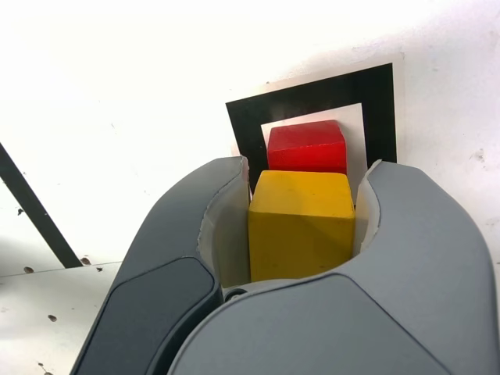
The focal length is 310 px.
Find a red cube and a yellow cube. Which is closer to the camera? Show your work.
Red cube: at (311, 146), depth: about 15.7 cm
Yellow cube: at (291, 220), depth: about 11.4 cm
Compare the depths: 11.4 < 15.7
Answer: yellow cube
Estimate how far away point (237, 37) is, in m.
0.170
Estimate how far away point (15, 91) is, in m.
0.201
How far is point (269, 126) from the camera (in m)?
0.193
